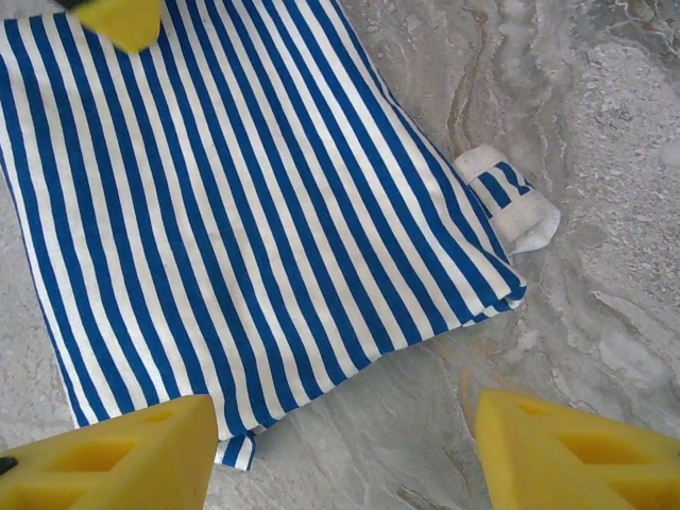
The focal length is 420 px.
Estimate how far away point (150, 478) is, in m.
0.065
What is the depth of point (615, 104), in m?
0.187
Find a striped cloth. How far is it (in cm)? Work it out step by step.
Pixel: (247, 228)
Endpoints: (33, 272), (438, 153)
Size in the image = sqrt((438 - 33)^2 + (272 - 153)^2) = 422 px
Actual size: about 17.3 cm
Depth = focal length * actual size / size in the image = 420 * 17.3 / 422 = 17.2 cm
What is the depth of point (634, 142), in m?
0.180
